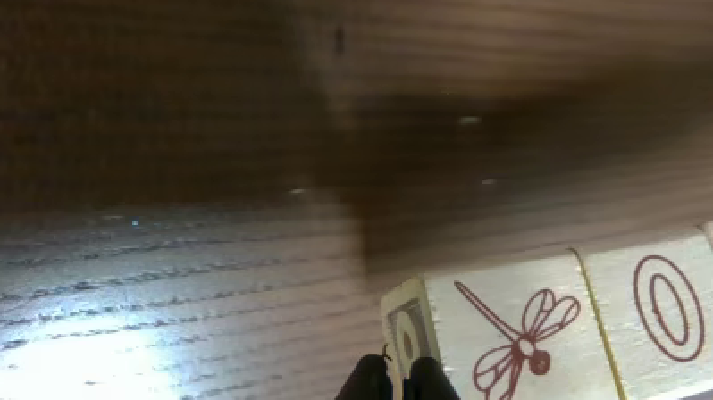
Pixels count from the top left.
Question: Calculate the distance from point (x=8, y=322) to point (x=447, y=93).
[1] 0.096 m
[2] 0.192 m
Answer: [1]

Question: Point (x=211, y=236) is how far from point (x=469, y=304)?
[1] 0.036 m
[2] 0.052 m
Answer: [2]

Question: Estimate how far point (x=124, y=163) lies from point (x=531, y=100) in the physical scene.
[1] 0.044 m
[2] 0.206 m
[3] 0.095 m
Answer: [3]

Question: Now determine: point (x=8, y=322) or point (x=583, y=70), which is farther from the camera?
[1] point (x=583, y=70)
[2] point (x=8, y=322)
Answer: [1]

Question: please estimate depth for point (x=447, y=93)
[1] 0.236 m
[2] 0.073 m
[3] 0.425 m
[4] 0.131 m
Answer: [4]

